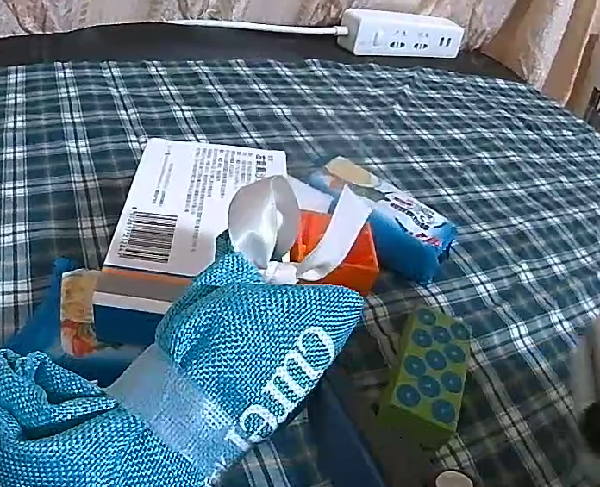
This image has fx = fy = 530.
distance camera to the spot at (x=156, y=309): 16 centimetres.
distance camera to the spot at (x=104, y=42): 43 centimetres.
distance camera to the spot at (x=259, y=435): 10 centimetres.
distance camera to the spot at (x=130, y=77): 39 centimetres.
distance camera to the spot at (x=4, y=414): 9 centimetres.
